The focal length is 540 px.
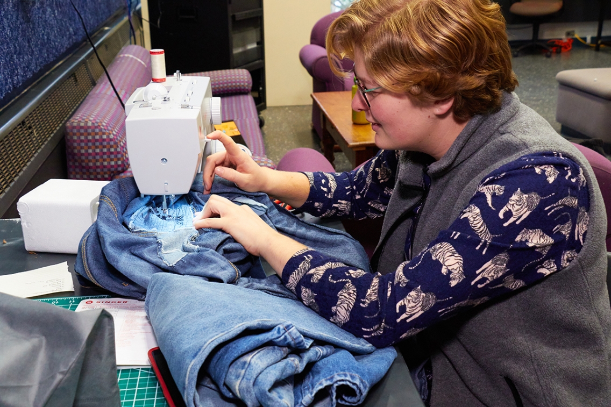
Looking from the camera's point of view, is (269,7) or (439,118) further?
(269,7)

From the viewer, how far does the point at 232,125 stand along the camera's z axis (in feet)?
8.09

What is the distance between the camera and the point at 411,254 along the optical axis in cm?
111

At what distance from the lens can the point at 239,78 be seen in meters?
3.49

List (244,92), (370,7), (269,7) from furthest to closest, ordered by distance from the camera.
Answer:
(269,7) > (244,92) > (370,7)

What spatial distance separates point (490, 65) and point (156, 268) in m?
0.69

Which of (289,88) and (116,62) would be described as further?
(289,88)

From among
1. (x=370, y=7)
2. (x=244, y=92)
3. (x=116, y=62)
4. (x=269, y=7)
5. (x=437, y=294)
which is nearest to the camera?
(x=437, y=294)

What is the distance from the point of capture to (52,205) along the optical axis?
1128 mm

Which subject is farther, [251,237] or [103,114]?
[103,114]

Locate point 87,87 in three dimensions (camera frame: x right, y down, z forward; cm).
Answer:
(-94, -50, 231)

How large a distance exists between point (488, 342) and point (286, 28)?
4468 millimetres

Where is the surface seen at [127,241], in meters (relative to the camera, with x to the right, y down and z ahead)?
(-0.32, 0.07, 0.98)

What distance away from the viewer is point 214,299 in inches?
31.1

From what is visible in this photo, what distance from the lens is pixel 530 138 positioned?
2.96 ft

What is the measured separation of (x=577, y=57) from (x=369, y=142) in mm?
5032

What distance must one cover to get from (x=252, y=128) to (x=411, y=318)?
222cm

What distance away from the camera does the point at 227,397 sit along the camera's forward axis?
717 mm

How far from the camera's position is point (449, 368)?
1.02 meters

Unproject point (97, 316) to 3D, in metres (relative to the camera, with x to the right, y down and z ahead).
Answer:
(-0.21, 0.12, 0.55)

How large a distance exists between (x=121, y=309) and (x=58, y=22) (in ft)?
5.21

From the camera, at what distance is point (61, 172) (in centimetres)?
191

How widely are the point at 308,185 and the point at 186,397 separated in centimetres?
71
